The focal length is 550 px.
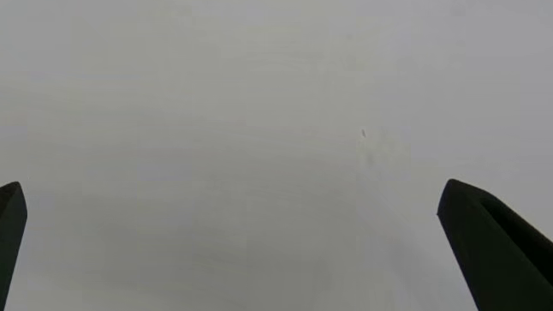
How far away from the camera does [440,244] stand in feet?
1.054

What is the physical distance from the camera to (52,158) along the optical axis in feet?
1.005

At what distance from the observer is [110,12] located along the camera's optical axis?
0.298 metres

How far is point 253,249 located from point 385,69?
0.397ft

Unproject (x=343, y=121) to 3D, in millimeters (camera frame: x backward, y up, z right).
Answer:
(-310, 18, 35)

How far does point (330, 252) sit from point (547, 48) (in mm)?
152

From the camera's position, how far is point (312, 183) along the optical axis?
0.314m

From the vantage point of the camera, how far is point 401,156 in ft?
1.030

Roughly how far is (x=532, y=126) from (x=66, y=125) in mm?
252

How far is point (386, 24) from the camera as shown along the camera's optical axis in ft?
0.998

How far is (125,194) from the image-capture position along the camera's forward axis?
0.311 meters

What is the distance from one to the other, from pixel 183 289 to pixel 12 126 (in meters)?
0.137

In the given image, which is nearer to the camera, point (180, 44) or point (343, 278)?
point (180, 44)

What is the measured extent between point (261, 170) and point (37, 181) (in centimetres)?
13.1

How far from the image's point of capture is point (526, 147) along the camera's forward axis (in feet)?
1.036

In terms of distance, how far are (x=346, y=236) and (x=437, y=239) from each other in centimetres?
5.0

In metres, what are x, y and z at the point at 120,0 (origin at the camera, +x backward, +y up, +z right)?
(-0.297, 0.082, -0.084)

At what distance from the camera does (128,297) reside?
0.320m

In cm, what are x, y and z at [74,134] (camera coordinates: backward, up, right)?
(-30.5, 1.3, -11.5)
